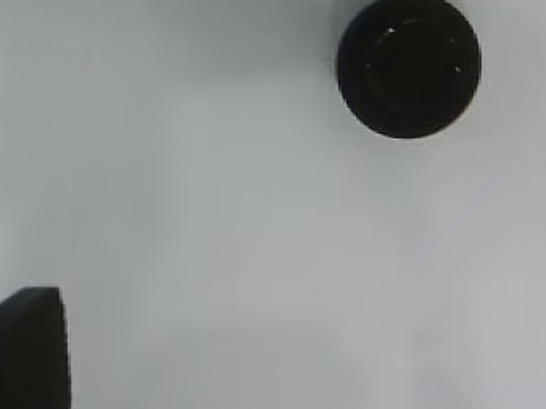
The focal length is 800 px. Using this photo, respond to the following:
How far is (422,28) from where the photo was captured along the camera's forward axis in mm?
303

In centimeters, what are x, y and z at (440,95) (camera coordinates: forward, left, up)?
(30.6, -6.5, 4.2)

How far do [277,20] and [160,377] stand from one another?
0.519 feet

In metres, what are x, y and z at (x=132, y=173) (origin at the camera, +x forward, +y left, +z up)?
(0.351, 0.060, 0.014)

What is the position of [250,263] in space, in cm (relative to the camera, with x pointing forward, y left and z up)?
(34.0, 0.9, -2.4)

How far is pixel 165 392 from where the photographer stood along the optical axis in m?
0.35

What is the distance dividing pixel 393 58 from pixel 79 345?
0.18 m

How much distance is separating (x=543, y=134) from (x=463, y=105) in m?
0.04

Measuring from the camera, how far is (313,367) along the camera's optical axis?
0.33m

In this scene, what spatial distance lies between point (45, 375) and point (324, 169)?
0.738ft

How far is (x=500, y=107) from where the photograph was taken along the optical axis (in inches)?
12.16

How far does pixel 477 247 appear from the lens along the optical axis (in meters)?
0.32

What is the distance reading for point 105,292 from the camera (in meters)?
0.36

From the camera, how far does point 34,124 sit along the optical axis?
35.8cm

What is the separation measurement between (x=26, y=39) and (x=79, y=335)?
0.436ft

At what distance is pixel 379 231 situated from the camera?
32.6 cm

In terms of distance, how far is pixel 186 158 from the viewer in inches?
13.62

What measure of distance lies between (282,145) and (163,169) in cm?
5.3
